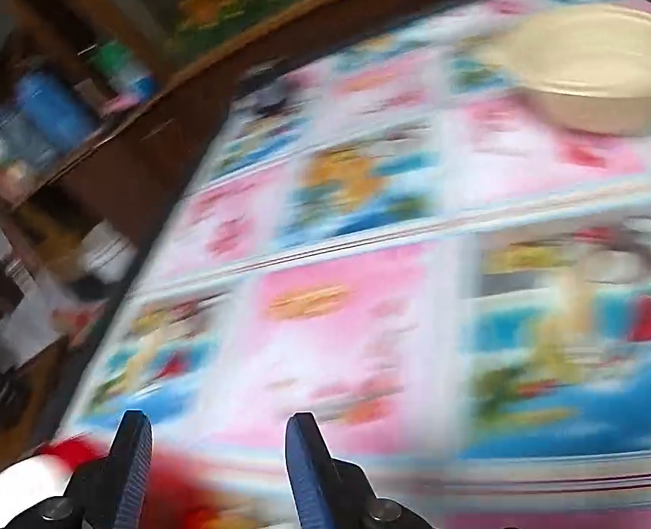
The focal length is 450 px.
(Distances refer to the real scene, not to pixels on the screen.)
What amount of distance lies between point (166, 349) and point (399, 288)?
0.173m

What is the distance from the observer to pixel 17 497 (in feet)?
0.543

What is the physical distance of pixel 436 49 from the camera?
43.3cm

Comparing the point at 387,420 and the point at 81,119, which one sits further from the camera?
the point at 81,119

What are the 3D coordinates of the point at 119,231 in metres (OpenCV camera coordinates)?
(-0.816, -0.148, 1.681)

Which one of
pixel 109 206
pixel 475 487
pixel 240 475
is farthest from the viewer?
pixel 109 206

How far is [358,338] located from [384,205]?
0.104m

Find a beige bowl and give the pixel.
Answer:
(596, 67)

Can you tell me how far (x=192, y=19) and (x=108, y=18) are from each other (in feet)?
0.877

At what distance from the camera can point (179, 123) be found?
139.7cm

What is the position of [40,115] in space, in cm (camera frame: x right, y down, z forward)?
(-100.0, -58.9, 135.7)

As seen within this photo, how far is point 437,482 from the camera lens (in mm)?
159

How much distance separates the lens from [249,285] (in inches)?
12.15

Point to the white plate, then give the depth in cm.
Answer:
(17,491), 16.7 cm

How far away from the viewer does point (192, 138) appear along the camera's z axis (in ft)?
4.719

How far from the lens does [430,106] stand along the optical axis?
1.170 feet

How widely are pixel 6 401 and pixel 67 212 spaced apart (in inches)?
50.03

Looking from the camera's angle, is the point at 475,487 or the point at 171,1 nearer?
the point at 475,487

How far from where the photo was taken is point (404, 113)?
1.213ft
